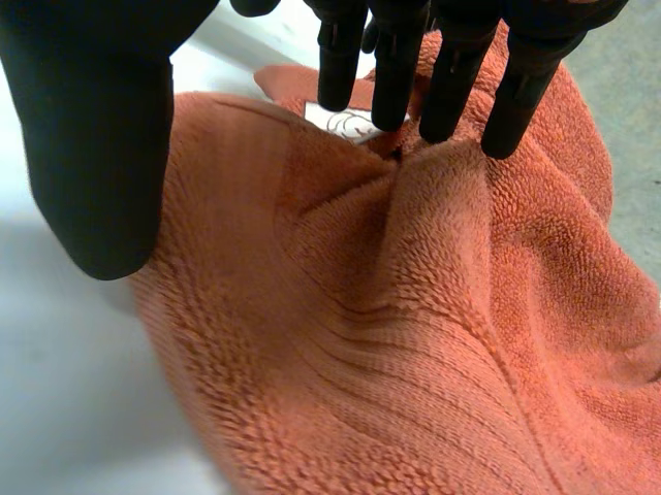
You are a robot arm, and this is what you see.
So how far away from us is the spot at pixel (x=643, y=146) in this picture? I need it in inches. 24.7 in
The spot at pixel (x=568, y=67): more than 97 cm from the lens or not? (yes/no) no
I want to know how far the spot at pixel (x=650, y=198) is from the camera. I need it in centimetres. 61.0 cm
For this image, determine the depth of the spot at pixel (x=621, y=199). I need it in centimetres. 64.0 cm
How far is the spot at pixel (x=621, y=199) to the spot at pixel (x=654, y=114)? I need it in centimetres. 13.6 cm
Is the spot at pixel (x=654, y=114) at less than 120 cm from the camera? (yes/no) yes
